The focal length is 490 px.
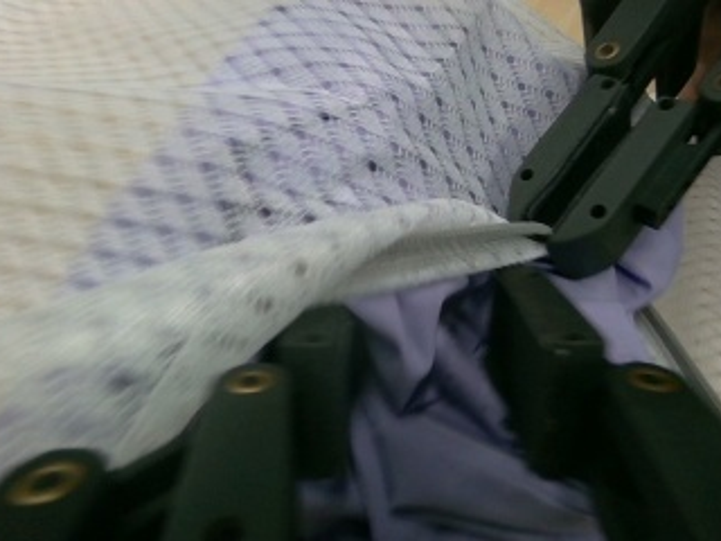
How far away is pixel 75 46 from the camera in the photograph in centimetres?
19.9

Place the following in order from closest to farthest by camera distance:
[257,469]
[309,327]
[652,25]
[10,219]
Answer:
[257,469] < [309,327] < [652,25] < [10,219]

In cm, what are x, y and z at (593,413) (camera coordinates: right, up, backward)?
(3.3, -2.0, -6.8)

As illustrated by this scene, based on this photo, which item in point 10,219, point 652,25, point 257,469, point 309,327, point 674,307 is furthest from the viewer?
point 674,307

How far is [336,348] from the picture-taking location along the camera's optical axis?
74mm

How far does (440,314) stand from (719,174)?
0.214m

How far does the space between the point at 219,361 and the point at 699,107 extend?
0.392ft

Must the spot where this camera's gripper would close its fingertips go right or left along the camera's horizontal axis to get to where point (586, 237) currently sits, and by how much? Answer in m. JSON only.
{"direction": "right", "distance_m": 0.034}

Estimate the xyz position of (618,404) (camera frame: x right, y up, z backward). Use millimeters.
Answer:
(33, -17, -61)

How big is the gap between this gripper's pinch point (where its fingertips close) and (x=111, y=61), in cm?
16.9

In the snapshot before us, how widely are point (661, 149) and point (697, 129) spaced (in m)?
0.015

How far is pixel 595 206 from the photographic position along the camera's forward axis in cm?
10.8

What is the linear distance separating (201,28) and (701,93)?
0.196 meters

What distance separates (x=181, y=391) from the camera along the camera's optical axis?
81 mm

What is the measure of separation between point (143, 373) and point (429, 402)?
0.049m

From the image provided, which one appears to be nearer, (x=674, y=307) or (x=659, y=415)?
(x=659, y=415)

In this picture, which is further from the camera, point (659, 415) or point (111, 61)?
point (111, 61)

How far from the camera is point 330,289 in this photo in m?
0.087

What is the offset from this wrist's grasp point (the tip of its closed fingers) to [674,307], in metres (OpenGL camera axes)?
(0.104, -0.007, -0.066)

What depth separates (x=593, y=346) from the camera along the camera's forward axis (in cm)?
6.7

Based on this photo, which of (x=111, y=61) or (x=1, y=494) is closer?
(x=1, y=494)

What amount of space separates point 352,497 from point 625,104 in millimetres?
116

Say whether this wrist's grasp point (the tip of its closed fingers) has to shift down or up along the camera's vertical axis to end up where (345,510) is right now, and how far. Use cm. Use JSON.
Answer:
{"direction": "down", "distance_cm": 3.4}

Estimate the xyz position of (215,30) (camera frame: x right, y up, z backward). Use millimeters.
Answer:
(-64, 107, -217)

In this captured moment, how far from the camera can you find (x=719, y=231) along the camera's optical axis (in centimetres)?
20.5

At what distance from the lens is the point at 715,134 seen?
0.354ft

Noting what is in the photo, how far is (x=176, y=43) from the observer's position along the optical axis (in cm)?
20.9
